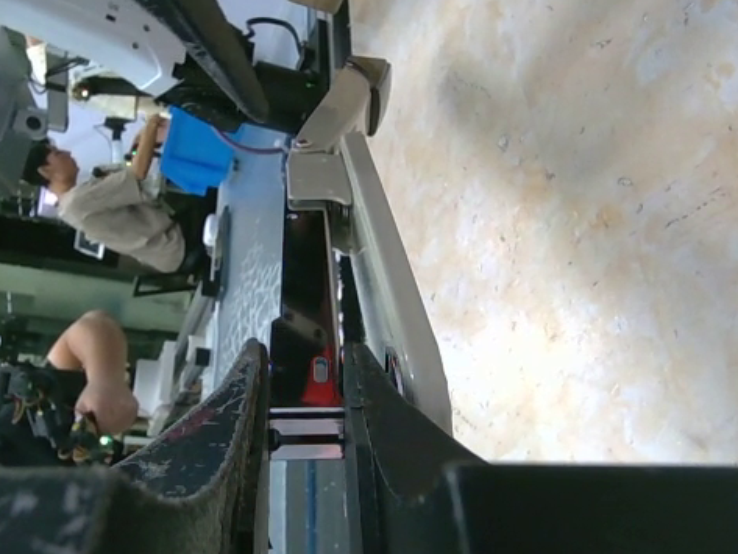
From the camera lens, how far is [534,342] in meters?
0.251

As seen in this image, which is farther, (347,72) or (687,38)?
(347,72)

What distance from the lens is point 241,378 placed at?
0.114 m

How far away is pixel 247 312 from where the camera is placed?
73.4 cm

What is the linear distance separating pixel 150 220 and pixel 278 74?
255.9cm

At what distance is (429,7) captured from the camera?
0.399 metres

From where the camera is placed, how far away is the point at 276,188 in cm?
70.5

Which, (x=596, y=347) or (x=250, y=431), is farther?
(x=596, y=347)

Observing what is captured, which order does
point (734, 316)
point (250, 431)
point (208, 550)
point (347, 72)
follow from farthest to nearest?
point (347, 72) > point (734, 316) > point (250, 431) > point (208, 550)

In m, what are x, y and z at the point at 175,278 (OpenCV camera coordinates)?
(-1.098, 0.008, 3.409)

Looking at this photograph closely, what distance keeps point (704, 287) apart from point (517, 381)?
92 millimetres

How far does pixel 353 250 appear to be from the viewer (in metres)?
0.182

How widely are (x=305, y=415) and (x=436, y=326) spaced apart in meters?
0.208

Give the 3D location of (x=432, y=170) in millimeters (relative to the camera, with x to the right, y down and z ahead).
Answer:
(37, -62, 359)

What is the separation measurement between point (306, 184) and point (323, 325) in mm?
71

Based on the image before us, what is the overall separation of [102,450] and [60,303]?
4715 mm

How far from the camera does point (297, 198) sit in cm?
19.7

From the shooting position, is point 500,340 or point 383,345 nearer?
point 383,345

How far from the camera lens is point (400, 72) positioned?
43.0 centimetres

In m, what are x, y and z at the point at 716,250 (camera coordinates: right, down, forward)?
(0.101, -0.008, 0.182)

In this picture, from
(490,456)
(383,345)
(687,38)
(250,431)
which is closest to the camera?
(250,431)

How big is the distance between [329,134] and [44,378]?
848 mm

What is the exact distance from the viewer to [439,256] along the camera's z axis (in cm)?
33.5
